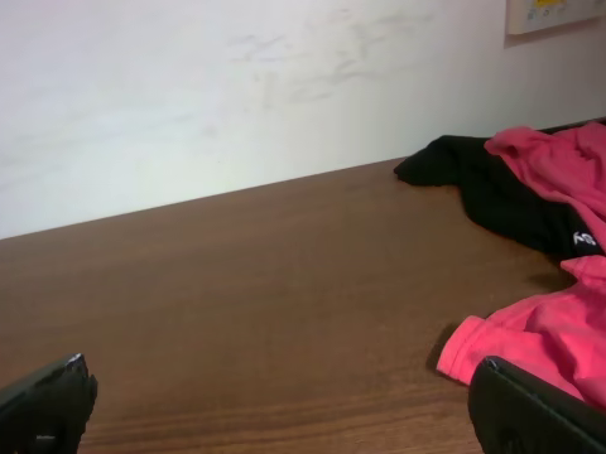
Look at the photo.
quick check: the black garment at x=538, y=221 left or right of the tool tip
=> right
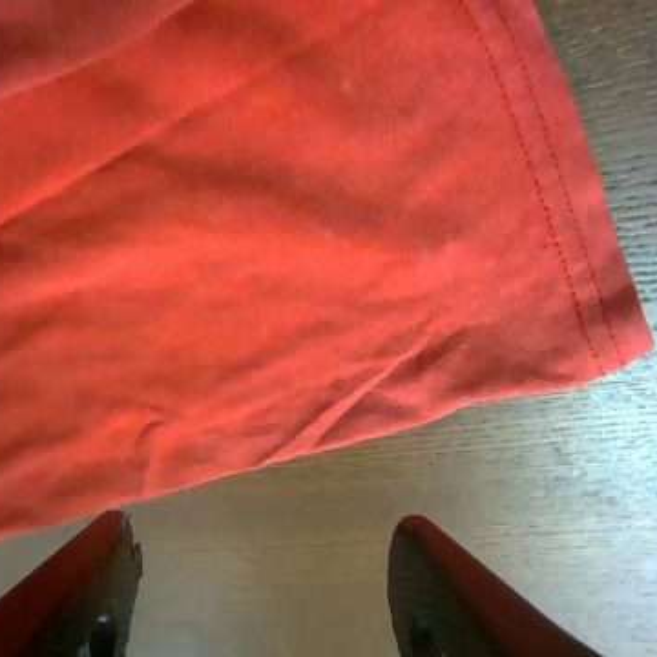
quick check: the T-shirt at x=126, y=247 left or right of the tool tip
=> left
